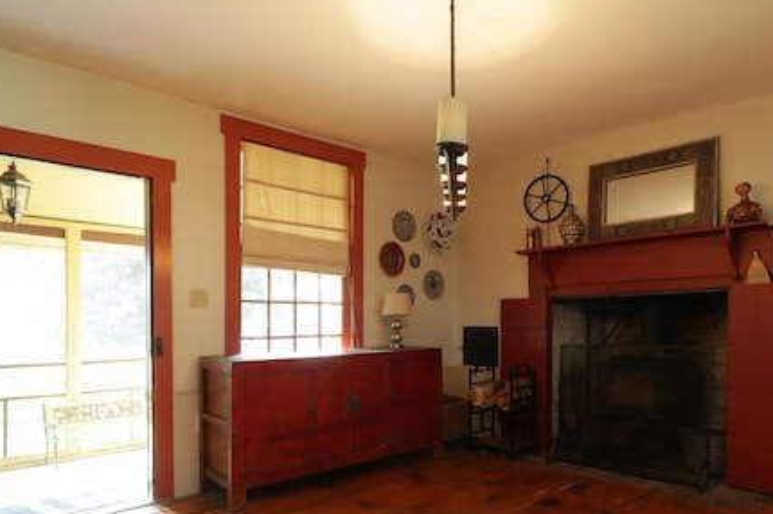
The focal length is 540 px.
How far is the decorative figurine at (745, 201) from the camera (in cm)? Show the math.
Edge pixels: (743, 181), (743, 223)
Actual size ≈ 27.1 cm
Size in pixels = 223 − 181 = 42 px
Distance from the camera = focal length × actual size / size in pixels = 540 × 27.1 / 42 = 348.4 cm
